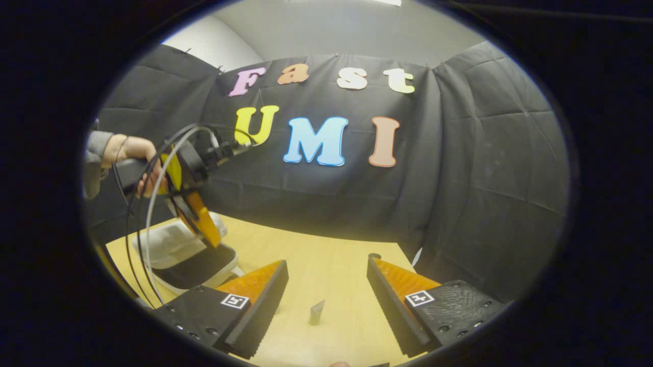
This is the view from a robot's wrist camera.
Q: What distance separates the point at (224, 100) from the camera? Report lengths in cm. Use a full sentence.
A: In this image, the depth of the point at (224, 100) is roughly 92.7 cm.
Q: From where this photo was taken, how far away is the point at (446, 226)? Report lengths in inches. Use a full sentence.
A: The range from the camera to the point at (446, 226) is 25.1 in.
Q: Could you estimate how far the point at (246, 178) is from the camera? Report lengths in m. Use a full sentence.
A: The point at (246, 178) lies at roughly 0.937 m from the camera.
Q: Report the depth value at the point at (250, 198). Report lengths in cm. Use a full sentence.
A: The point at (250, 198) lies at roughly 94.1 cm from the camera.
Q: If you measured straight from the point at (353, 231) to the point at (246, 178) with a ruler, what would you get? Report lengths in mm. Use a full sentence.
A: The real-world distance between the point at (353, 231) and the point at (246, 178) is approximately 749 mm.
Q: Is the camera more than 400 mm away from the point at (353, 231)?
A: Yes
